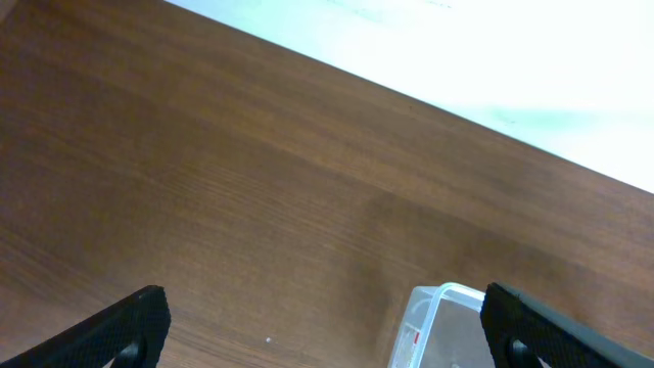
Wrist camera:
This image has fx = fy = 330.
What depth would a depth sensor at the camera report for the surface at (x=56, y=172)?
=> approximately 42 cm
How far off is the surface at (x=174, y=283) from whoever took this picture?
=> approximately 41 cm
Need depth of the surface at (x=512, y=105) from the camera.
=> approximately 44 cm
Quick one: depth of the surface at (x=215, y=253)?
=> approximately 42 cm
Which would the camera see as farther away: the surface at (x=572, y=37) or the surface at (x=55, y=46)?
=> the surface at (x=55, y=46)
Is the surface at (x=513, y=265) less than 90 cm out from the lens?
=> yes
